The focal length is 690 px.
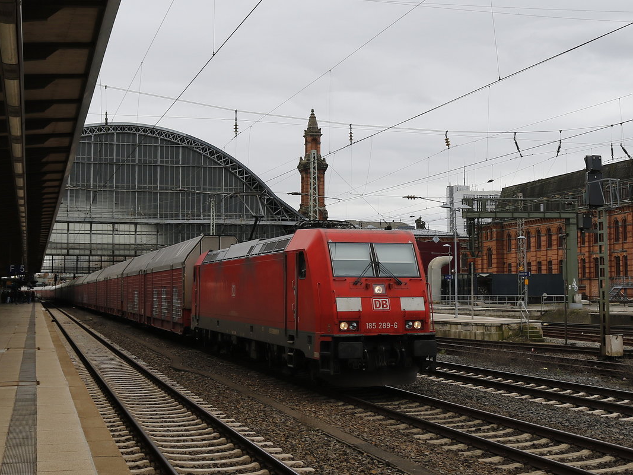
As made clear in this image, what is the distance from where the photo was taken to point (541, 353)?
21.2 m

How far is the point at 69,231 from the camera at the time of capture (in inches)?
2927

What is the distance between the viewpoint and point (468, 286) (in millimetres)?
59208

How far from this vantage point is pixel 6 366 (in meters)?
16.1

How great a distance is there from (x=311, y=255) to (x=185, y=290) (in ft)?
38.0

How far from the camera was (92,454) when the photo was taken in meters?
7.85

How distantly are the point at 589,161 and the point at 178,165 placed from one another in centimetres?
6228

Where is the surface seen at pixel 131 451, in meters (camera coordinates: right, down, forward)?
(-2.39, 2.76, 8.87)

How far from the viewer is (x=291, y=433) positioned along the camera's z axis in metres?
9.73

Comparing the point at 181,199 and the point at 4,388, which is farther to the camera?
the point at 181,199

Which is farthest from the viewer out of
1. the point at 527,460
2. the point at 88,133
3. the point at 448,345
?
the point at 88,133

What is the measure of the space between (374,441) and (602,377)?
890 cm

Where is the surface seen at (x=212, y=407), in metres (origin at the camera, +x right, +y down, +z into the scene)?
(-1.82, 2.96, 11.93)

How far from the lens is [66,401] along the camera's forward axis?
11.0 meters

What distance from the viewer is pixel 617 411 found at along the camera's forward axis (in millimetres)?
11277

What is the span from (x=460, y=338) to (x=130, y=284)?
56.2 ft

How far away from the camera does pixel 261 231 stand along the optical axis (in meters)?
74.8

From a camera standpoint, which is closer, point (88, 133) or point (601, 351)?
point (601, 351)

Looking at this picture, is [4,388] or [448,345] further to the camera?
[448,345]

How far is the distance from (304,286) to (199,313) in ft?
30.9

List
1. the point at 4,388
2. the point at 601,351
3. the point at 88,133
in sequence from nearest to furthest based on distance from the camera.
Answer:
the point at 4,388
the point at 601,351
the point at 88,133

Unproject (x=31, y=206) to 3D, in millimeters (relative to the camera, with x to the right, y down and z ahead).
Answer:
(-12158, -1327, 29256)

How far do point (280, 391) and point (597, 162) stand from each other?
1116cm
